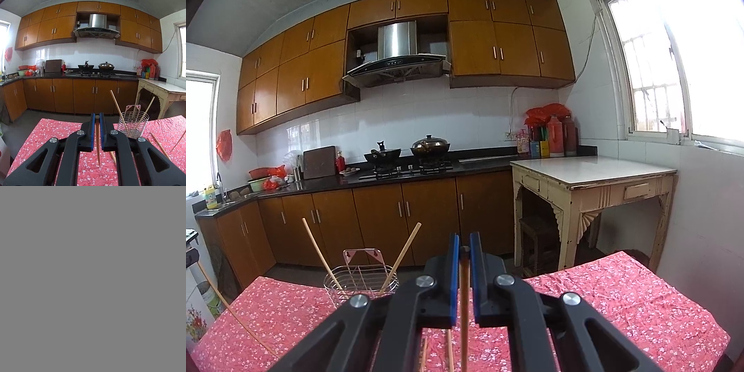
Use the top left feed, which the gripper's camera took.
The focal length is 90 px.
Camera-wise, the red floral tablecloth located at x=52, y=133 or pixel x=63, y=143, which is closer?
Pixel x=63, y=143 is nearer.

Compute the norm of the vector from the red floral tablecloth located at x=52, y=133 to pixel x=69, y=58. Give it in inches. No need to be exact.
Looks like 71 in.

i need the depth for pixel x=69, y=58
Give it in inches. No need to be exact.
Roughly 73 in from the viewpoint.

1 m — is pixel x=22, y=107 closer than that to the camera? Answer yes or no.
No.

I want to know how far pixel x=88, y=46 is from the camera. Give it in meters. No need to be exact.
That's 1.79 m.

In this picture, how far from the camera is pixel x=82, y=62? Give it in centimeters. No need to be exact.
Approximately 189 cm.

